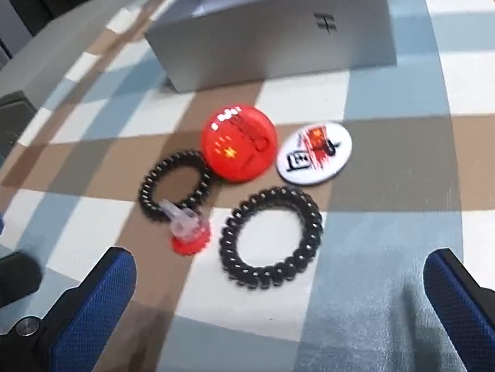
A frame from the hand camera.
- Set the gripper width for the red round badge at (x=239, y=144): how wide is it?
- 1.6 inches.
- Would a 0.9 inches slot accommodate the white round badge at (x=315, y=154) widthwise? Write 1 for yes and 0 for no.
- 0
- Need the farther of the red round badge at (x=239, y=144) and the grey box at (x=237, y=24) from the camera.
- The grey box.
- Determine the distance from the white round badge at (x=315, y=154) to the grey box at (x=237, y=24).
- 4.3 inches.
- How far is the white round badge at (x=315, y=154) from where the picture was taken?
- 7.1 inches.
